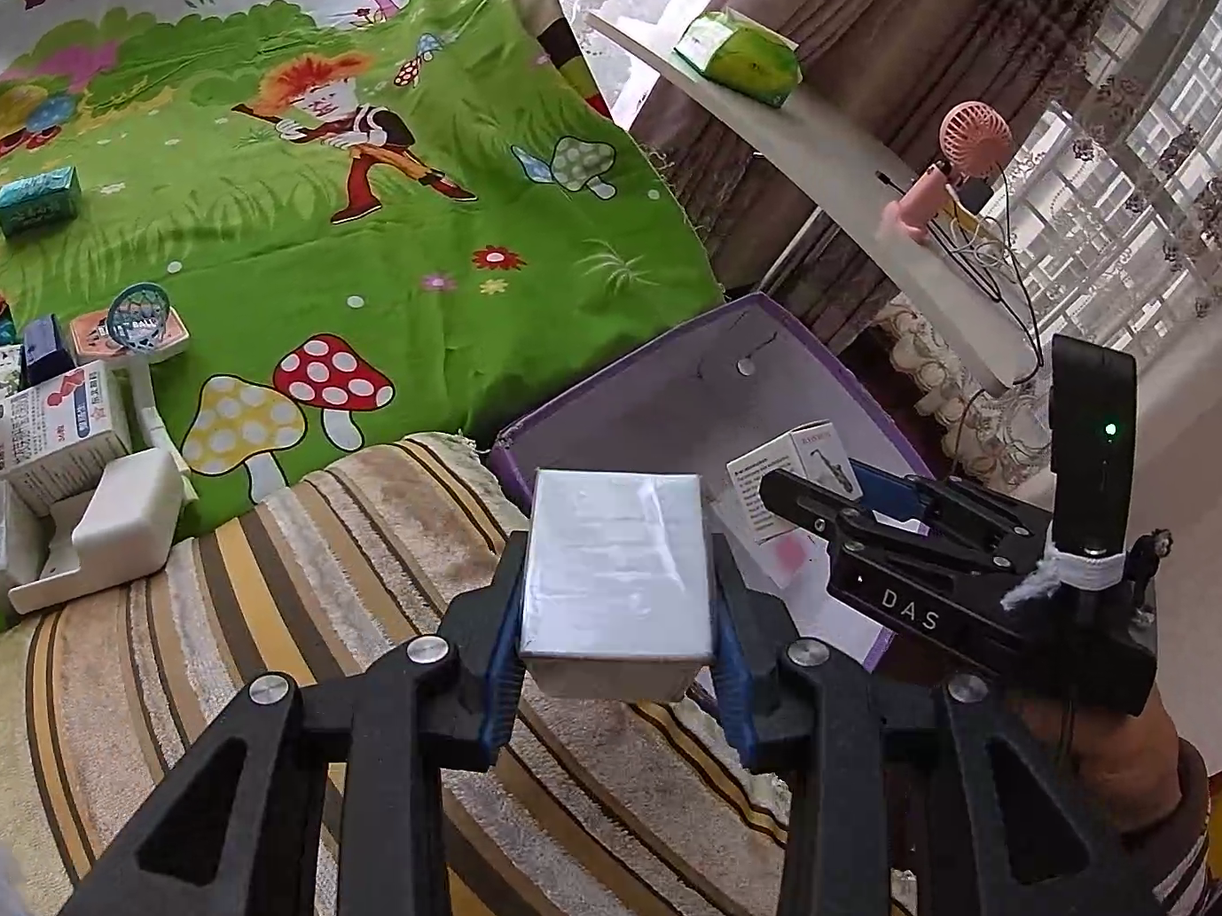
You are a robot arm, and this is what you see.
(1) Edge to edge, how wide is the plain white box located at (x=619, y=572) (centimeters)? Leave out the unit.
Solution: 3.4
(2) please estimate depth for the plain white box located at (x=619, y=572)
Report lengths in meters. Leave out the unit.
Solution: 0.097
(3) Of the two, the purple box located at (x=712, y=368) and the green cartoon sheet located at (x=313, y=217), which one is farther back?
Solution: purple box
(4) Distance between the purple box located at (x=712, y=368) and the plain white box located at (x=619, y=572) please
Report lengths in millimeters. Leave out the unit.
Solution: 442
